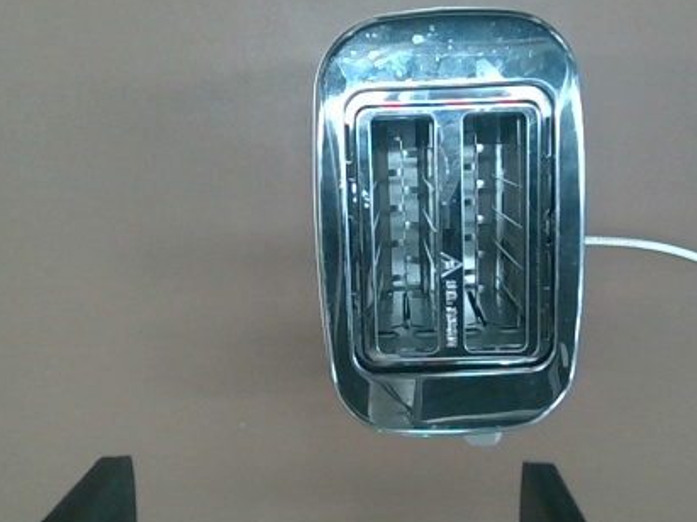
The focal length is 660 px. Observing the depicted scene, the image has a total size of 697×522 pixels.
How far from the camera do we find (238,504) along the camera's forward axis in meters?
0.62

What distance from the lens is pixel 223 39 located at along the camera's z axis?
538mm

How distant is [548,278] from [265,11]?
0.32 m

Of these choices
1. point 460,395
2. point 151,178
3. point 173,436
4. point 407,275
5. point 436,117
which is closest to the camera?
point 436,117

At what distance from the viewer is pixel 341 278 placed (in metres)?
0.39

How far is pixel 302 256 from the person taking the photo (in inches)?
22.41

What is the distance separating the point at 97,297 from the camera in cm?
58.7

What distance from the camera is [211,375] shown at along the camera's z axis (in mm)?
595

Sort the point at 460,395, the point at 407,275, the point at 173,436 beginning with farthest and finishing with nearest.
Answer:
the point at 173,436 → the point at 407,275 → the point at 460,395

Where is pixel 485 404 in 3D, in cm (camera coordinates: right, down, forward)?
(8.2, 8.6, 39.3)

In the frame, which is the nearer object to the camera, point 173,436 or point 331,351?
point 331,351

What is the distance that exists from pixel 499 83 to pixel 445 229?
8.7 centimetres

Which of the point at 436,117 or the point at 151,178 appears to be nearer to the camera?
the point at 436,117

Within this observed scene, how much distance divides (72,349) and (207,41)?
29.7cm

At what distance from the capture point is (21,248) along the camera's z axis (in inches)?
22.93

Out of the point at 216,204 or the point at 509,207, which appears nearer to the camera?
the point at 509,207

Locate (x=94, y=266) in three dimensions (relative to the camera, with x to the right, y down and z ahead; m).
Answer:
(-0.222, 0.005, 0.582)

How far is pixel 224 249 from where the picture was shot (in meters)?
0.57

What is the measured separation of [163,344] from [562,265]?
36.6 cm

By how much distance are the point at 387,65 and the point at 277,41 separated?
20.8cm

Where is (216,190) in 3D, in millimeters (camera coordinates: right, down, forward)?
(-112, -60, 563)

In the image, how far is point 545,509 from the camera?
5.00 inches

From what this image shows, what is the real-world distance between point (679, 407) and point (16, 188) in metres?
0.61
